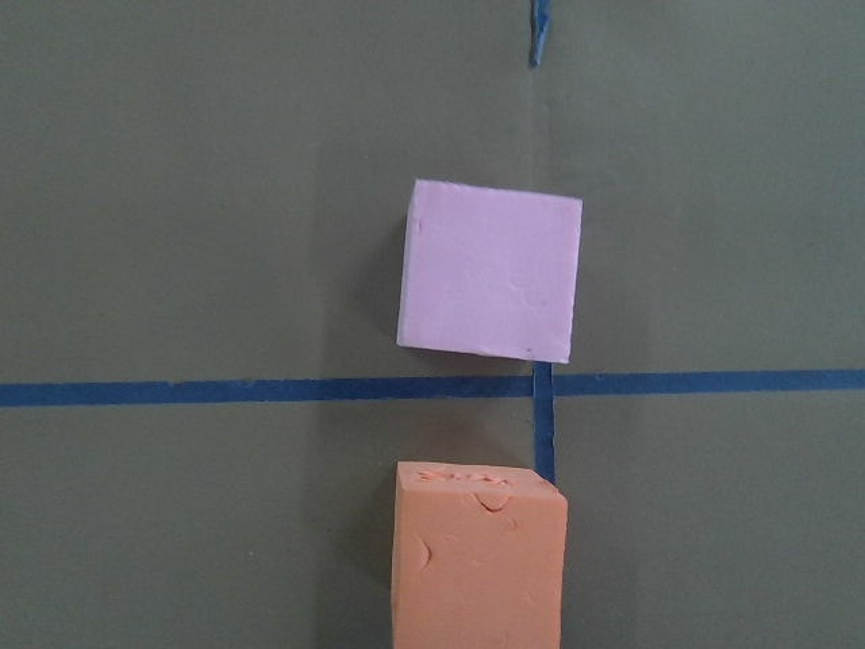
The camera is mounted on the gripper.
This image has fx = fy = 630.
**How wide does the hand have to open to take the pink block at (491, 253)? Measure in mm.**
60

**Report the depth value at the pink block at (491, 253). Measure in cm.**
21.7

